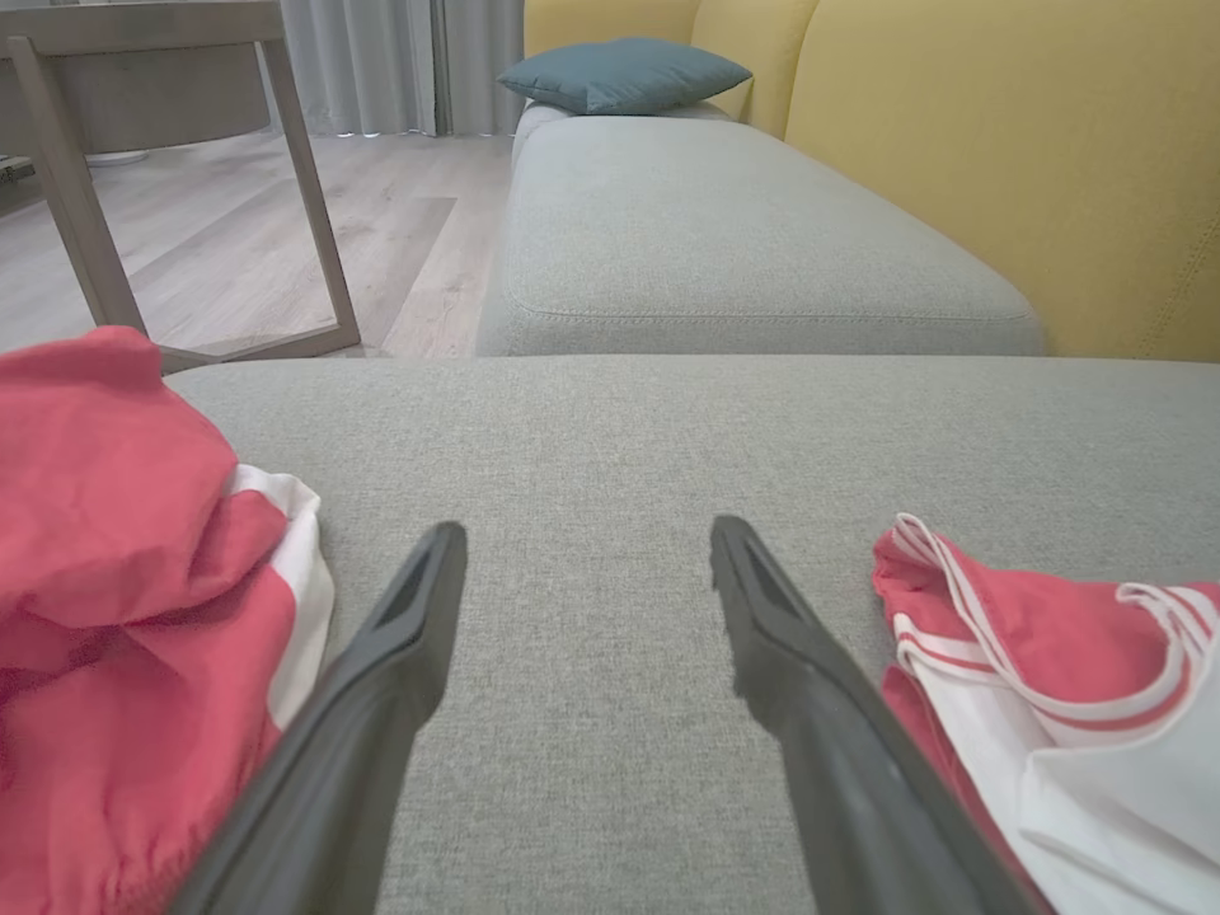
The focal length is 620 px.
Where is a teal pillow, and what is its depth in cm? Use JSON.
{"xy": [616, 73], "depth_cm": 144.2}
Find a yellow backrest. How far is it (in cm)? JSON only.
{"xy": [1108, 167], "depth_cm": 56.2}
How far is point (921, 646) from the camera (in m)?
0.181
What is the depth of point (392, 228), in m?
1.884
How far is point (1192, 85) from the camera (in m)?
0.482
